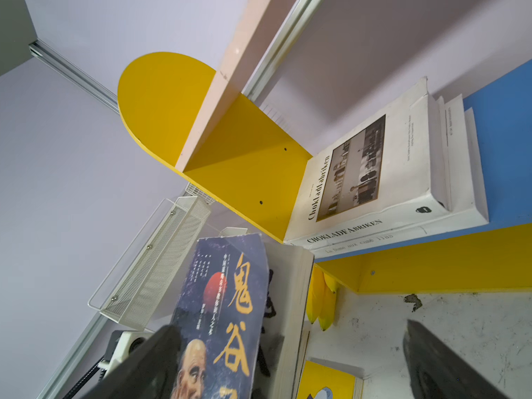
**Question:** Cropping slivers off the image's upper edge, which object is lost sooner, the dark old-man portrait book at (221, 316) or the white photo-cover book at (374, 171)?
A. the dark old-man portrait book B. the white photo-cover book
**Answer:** B.

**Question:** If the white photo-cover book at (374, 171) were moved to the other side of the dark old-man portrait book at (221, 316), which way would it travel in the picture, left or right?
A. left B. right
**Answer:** A.

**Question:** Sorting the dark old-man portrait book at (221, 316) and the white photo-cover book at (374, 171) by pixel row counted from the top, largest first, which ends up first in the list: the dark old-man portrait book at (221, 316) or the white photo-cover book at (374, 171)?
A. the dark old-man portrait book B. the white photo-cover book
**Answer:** A.

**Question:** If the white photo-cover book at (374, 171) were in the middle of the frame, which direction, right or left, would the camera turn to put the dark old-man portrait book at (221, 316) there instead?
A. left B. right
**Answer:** A.

